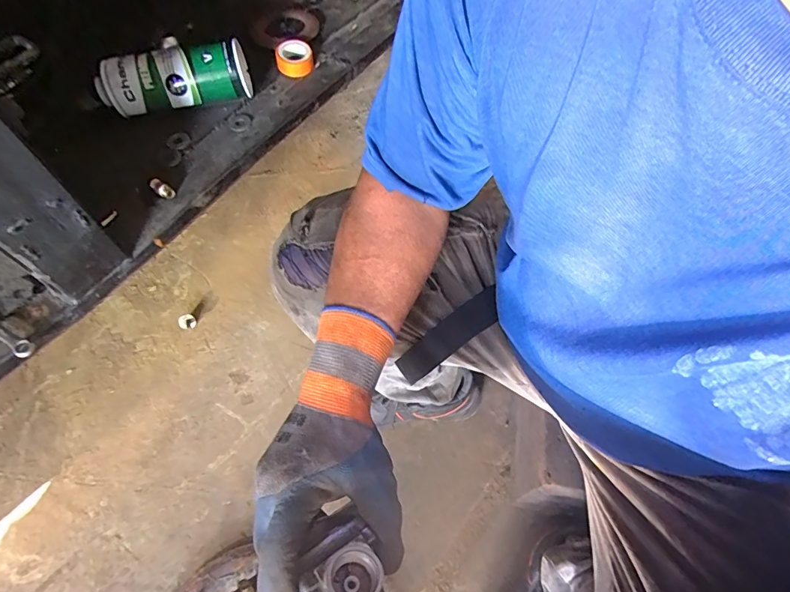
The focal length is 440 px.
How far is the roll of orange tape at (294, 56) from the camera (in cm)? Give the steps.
Endpoints: (294, 39), (294, 79)
Real span ≈ 5.3 cm
Span in pixels = 79 - 39 = 40 px
Distance = focal length × real span / span in pixels = 440 × 5.3 / 40 = 58.3 cm
